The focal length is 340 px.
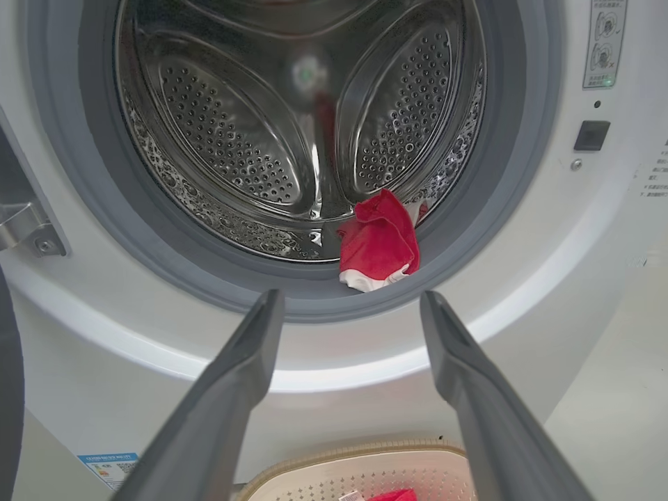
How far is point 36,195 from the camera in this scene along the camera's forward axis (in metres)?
0.22

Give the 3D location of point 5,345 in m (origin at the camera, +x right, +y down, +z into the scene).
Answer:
(-0.196, 0.057, 0.207)

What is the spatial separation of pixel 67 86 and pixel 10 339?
0.15 metres

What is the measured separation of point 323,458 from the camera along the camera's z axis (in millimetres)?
379

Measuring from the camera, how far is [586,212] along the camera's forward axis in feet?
0.85

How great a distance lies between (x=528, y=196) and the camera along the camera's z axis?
0.832 feet

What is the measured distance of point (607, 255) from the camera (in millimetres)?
260

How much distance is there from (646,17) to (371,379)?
1.097 feet

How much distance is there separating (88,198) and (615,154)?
36.0 cm

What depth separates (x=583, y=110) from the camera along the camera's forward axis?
0.730ft

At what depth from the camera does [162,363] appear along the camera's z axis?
30.3cm

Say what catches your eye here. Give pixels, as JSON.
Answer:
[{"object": "steel drum", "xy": [225, 138]}]

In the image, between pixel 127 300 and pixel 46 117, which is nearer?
pixel 46 117

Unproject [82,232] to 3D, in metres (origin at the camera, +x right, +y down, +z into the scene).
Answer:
(-0.173, -0.012, 0.244)

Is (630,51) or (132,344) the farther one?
(132,344)

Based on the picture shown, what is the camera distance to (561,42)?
0.655 ft

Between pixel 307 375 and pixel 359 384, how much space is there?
0.167ft

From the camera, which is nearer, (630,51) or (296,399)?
(630,51)
